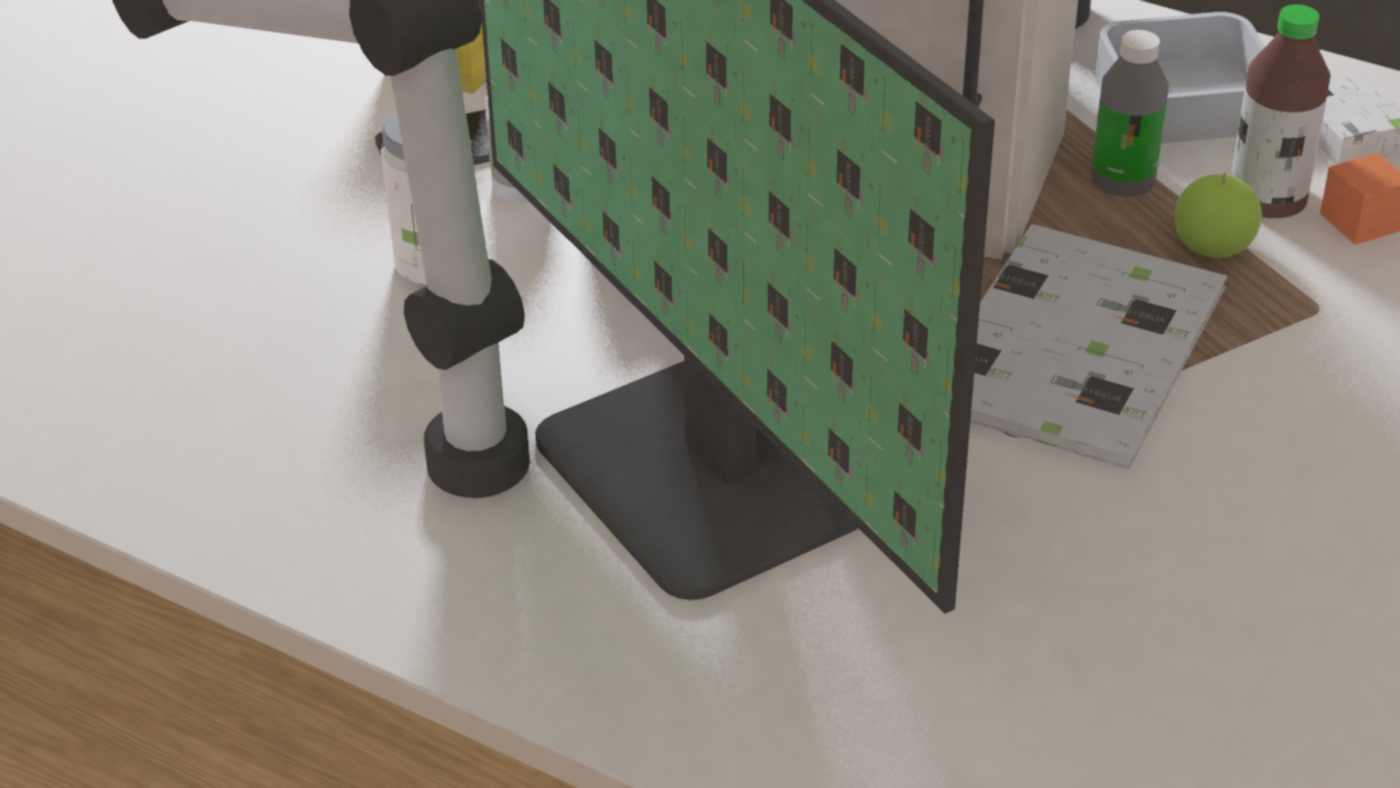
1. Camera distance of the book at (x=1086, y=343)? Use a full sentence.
The distance between the lens and the book at (x=1086, y=343) is 1.80 metres.
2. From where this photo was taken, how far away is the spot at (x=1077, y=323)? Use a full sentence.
The spot at (x=1077, y=323) has a depth from the camera of 1.82 metres.
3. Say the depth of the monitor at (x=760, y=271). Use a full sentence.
The distance from the camera to the monitor at (x=760, y=271) is 1.50 metres.
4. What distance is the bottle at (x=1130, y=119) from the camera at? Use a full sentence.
The bottle at (x=1130, y=119) appears at a camera distance of 1.92 metres.
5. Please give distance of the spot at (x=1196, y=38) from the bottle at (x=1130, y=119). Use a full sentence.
The distance separating the spot at (x=1196, y=38) and the bottle at (x=1130, y=119) is roughly 0.24 metres.
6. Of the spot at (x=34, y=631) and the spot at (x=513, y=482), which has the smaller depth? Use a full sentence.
Looking at the spot at (x=34, y=631) and the spot at (x=513, y=482), the camera sits closer to the spot at (x=513, y=482).
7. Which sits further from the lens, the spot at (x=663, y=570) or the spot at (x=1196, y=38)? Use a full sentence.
Of the pair the spot at (x=1196, y=38) and the spot at (x=663, y=570), the one farther out is the spot at (x=1196, y=38).
